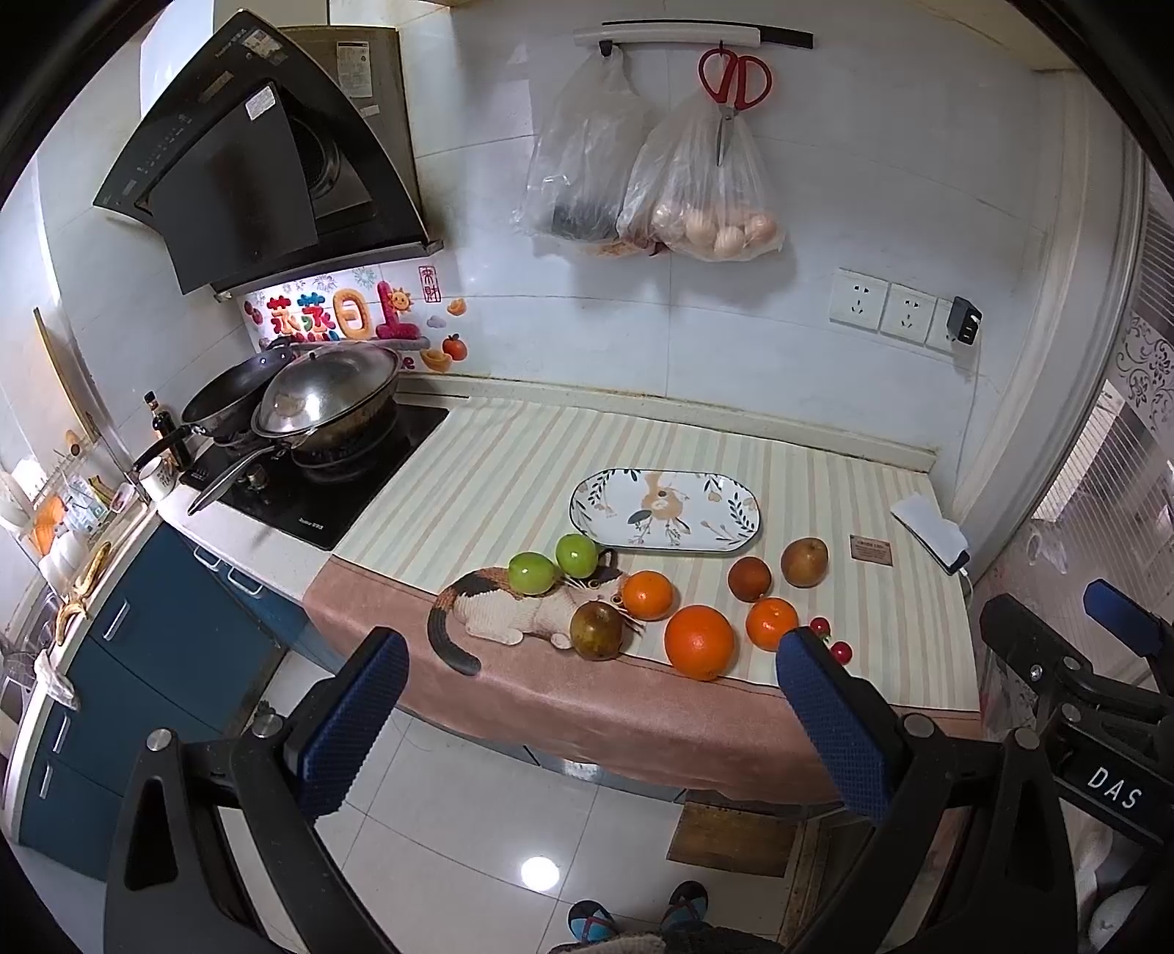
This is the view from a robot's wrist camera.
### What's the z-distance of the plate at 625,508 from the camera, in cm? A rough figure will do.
68

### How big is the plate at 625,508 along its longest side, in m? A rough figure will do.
0.28

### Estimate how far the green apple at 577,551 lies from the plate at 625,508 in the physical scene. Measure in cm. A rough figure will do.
14

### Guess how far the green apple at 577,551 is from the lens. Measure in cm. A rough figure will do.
58

